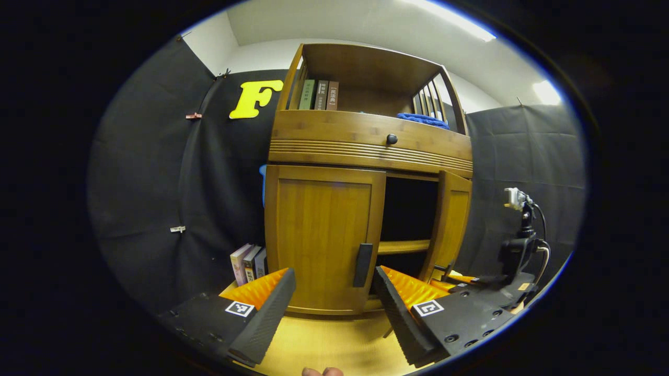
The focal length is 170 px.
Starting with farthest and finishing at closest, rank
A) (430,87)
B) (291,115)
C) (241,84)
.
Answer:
(241,84), (430,87), (291,115)

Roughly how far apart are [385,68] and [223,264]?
1.507 meters

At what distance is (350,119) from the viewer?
38.1 cm

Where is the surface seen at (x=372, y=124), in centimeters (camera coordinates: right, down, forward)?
(9.9, -18.9, 38.0)

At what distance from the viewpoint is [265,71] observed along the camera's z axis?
0.758 metres

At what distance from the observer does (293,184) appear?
15.04 inches

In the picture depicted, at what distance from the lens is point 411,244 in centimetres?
43.4

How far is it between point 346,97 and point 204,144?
0.843 metres

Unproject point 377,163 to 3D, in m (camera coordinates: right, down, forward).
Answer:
(0.104, -0.072, 0.376)

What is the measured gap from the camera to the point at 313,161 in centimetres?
37.4

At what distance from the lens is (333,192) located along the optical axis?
1.273 ft

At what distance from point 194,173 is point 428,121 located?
3.707 ft

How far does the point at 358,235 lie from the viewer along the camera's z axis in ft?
1.307

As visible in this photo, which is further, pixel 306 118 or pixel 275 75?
pixel 275 75

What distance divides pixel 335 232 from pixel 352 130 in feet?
0.934

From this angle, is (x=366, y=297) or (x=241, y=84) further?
(x=241, y=84)

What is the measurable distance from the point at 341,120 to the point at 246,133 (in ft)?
2.054

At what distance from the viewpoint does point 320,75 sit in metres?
0.650

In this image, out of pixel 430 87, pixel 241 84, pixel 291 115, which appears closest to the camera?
pixel 291 115

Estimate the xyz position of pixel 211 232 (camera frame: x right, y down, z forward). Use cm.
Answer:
(-70.3, 27.2, 75.7)

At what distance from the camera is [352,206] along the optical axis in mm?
392

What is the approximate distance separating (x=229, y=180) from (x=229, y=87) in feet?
2.262

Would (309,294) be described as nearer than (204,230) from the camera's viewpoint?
Yes
